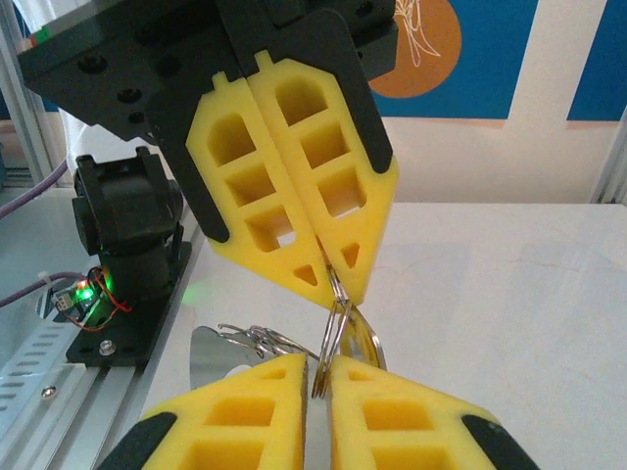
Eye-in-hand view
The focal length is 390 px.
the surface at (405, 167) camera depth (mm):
687
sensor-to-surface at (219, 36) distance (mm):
91
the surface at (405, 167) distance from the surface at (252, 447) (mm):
671
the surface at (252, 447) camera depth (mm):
57
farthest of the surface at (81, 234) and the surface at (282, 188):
surface at (81, 234)
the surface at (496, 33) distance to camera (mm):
588
